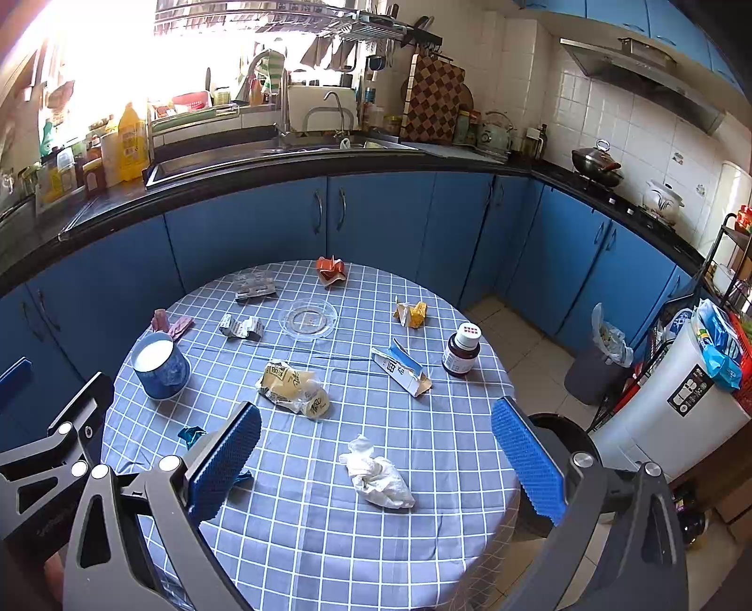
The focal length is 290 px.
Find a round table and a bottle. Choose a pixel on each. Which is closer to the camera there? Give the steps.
Round table: pixel (301, 541), depth ≈ 20.8 cm
Bottle: pixel (462, 350), depth ≈ 35.5 cm
Depths: 20.8 < 35.5
Closer: round table
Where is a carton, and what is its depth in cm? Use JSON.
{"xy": [402, 369], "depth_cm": 35.0}
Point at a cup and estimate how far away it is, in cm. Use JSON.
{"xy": [160, 364], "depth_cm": 27.5}
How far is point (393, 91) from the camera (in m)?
1.02
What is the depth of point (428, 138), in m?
1.14
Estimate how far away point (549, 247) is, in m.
1.21
